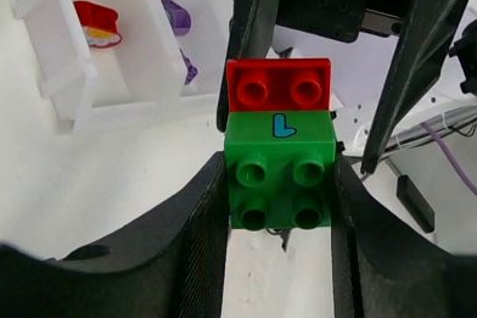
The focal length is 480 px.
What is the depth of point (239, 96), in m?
0.146
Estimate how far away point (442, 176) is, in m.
1.171
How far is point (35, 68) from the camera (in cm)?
48.2
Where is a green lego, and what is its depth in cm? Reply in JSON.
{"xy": [280, 154], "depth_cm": 13.4}
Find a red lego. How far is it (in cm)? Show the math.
Position in the image: (261, 84)
Opposite edges: (228, 85), (330, 85)
Size in the image = 330 − 228 = 102 px
Real size ≈ 3.2 cm
Distance = focal length × real size / size in the image = 480 × 3.2 / 102 = 15.1 cm
